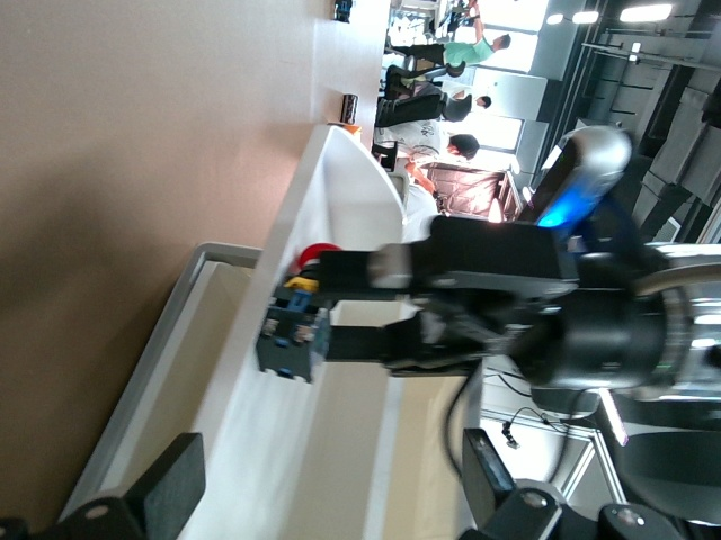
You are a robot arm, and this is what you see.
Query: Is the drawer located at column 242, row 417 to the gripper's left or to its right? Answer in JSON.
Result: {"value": "left"}
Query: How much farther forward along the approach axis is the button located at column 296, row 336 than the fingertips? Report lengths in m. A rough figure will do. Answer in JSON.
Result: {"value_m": 0.06}
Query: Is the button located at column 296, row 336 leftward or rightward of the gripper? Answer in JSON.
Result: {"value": "left"}
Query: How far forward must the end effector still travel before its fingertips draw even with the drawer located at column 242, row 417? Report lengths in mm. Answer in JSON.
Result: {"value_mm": 60}
